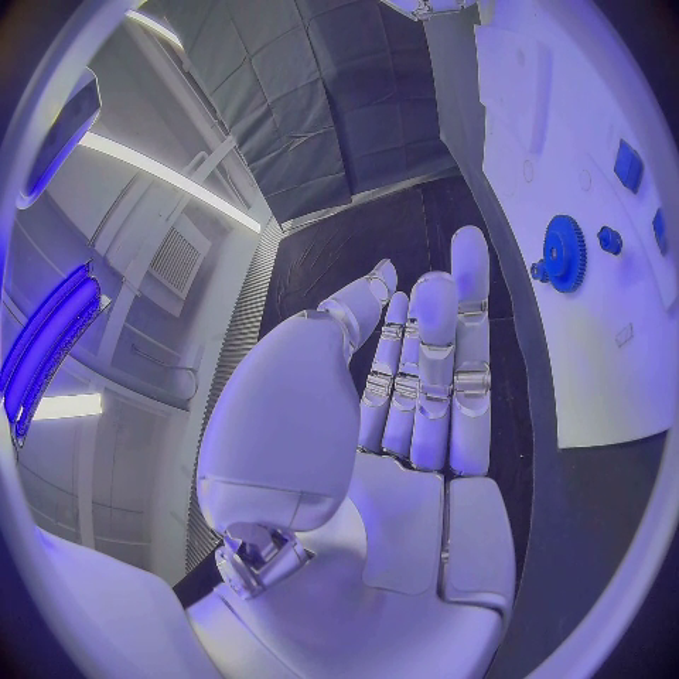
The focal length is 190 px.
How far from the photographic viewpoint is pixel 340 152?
2.978 feet

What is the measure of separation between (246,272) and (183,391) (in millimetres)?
984

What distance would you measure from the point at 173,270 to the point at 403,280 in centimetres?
191.8

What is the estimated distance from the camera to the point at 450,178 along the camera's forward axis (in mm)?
880

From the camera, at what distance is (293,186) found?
1.102 m

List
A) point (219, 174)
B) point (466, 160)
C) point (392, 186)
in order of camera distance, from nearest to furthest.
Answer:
1. point (466, 160)
2. point (392, 186)
3. point (219, 174)

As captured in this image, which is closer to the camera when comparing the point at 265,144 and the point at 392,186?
the point at 265,144

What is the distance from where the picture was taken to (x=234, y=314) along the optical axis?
1.350m

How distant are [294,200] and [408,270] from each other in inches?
35.85

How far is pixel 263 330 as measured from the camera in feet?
3.612

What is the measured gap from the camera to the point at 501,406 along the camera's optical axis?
518mm

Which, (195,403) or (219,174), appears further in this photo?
(219,174)

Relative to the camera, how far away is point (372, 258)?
92.8 cm

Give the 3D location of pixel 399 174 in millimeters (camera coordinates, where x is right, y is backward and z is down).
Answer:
(352, -992, -817)

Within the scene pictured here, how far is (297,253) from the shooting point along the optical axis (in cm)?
123.9

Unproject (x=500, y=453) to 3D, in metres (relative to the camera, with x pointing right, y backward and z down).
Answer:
(0.524, -0.471, 0.302)

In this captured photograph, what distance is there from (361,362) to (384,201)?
83.2cm

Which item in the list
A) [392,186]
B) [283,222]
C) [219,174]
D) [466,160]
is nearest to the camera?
[466,160]

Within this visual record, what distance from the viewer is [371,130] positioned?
808 millimetres

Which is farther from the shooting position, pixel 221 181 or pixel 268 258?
pixel 221 181

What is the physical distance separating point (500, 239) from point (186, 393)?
190.7 cm

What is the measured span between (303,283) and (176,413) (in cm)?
137.6

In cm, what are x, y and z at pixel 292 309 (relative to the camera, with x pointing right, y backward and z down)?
(-28.4, -105.7, -14.1)
